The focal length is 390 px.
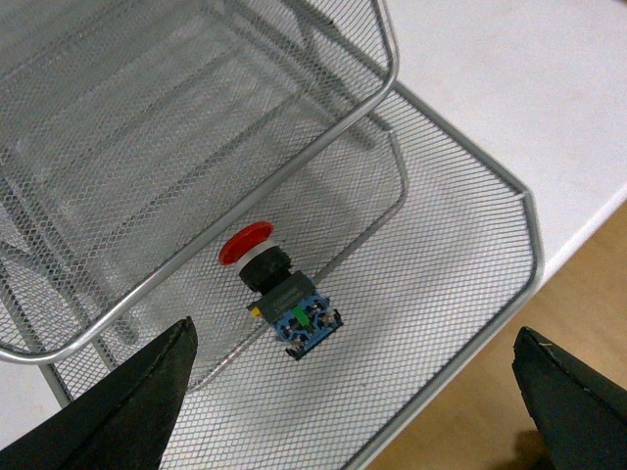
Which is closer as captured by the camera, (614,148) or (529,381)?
(529,381)

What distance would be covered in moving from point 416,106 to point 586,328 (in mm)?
983

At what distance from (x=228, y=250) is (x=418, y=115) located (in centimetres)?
12.5

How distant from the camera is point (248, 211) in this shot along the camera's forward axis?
0.558 ft

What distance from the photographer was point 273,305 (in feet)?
0.62

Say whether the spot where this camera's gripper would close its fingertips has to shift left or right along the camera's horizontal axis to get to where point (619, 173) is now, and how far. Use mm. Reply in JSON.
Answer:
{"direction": "right", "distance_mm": 234}

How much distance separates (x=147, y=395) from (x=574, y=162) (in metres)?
0.35

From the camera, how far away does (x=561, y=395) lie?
0.274ft

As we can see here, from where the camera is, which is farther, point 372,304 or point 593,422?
point 372,304

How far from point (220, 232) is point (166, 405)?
3.52 inches

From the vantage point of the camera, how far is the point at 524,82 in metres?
0.34

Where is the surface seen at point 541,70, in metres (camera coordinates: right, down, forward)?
(0.205, -0.152, 0.348)

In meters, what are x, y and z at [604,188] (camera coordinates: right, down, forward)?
(0.230, -0.041, 0.305)

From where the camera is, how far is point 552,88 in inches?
13.40

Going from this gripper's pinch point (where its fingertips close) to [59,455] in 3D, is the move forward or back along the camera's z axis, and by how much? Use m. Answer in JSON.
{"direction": "back", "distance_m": 0.042}

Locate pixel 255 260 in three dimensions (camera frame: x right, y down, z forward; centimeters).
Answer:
(-2.9, 1.0, 19.5)

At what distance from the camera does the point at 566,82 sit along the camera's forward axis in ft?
1.12

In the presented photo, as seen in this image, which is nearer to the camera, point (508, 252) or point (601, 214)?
point (508, 252)

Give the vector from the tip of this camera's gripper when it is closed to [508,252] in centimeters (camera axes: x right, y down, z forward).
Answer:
(9.4, -1.5, 10.3)

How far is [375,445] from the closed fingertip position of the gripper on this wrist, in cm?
9.6

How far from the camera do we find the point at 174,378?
0.295ft

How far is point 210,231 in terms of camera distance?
0.16 m

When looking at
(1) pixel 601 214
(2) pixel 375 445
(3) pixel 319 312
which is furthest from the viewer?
(1) pixel 601 214

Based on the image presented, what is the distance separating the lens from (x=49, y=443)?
0.202ft

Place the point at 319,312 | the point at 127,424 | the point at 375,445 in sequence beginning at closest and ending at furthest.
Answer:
the point at 127,424, the point at 375,445, the point at 319,312

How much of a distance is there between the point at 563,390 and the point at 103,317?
15.6 cm

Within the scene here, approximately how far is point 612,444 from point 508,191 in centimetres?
14.5
